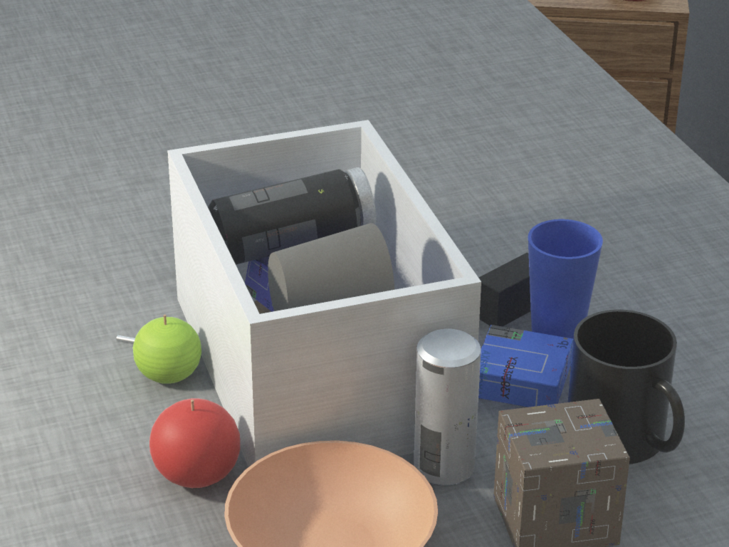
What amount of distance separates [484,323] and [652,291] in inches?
7.18

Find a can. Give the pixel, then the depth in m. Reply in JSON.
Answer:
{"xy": [446, 406], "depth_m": 1.408}

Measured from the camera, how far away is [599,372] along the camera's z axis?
1441 millimetres

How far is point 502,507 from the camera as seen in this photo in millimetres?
1419

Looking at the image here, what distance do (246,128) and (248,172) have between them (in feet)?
1.222

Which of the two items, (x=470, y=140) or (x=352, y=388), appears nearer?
(x=352, y=388)

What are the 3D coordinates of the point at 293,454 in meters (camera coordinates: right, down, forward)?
(-0.060, 0.152, 1.432)

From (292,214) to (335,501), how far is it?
10.93 inches

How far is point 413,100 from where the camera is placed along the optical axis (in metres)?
2.059

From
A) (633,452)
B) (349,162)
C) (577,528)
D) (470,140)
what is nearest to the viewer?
(577,528)

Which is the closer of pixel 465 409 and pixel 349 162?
pixel 465 409

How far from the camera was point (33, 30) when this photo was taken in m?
2.216

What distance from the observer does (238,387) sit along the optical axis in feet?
4.800

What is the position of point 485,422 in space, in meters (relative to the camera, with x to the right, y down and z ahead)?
(0.109, 0.134, 1.535)

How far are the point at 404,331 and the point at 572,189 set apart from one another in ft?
1.712

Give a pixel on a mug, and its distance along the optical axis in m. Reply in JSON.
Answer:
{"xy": [629, 387], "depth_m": 1.439}

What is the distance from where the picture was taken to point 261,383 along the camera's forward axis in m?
1.403

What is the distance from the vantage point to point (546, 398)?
154.1 cm

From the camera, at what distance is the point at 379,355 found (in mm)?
1427
